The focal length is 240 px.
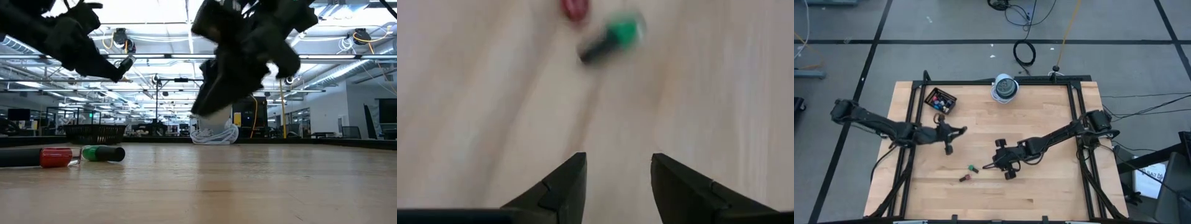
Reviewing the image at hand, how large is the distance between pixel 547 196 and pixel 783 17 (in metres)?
0.285

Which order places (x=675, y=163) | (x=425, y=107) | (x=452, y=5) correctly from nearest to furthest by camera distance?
(x=675, y=163) < (x=425, y=107) < (x=452, y=5)

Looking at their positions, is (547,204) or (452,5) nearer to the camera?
(547,204)

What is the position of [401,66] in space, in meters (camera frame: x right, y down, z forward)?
(-0.136, -0.032, 0.166)

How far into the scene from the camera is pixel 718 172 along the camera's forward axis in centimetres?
16.9

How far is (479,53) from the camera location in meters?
0.178

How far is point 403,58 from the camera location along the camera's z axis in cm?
16.8

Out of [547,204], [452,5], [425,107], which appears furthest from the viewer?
[452,5]

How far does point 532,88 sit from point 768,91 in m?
0.195

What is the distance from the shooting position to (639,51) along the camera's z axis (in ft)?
0.648

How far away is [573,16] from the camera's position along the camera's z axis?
0.634 feet

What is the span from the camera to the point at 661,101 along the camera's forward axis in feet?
0.602

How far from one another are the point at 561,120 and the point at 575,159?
7.6 centimetres

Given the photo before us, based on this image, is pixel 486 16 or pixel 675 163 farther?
pixel 486 16

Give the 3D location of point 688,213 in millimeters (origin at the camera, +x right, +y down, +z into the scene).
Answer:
(28, 31, 70)

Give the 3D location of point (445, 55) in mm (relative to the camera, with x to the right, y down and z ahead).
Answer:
(-110, -41, 173)

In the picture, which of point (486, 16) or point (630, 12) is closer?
point (486, 16)

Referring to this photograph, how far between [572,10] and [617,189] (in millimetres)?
140

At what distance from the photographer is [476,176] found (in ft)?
0.484

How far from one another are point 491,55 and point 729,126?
190 millimetres

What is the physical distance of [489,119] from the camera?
16.1cm

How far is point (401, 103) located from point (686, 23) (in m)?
0.231

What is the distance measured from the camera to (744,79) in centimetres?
20.1
